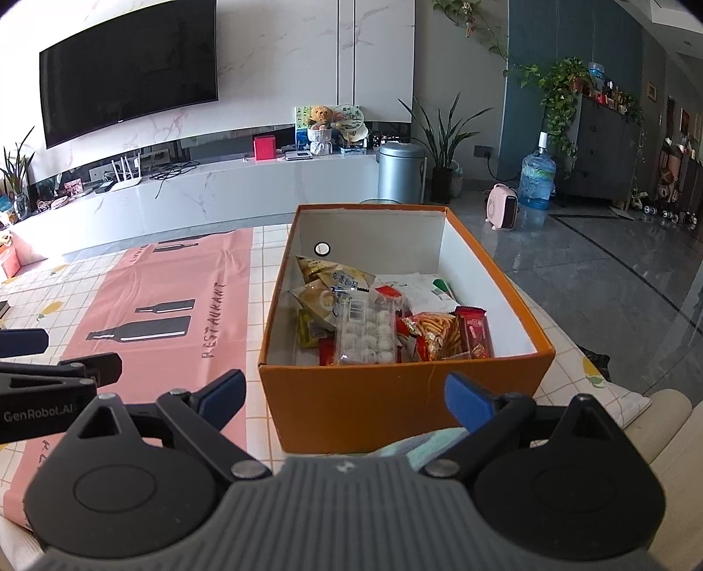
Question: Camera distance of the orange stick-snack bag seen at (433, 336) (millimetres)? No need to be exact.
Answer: Around 299 mm

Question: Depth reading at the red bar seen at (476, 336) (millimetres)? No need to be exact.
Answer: Around 301 mm

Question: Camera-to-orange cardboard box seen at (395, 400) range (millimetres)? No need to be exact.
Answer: Around 216 mm

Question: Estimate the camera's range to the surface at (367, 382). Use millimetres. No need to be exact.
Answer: Around 205 mm

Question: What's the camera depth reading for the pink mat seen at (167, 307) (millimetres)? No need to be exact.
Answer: Around 415 mm

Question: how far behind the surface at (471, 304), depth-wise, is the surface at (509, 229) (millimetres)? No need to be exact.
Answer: Around 1324 mm

